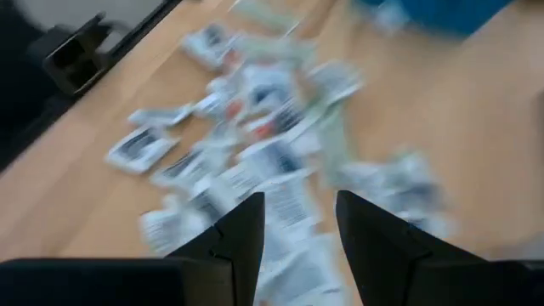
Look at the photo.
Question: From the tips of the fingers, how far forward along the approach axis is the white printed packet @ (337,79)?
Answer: 21.6 cm.

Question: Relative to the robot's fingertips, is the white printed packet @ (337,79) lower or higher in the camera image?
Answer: Higher.

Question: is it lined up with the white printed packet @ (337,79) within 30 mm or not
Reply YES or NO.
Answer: NO

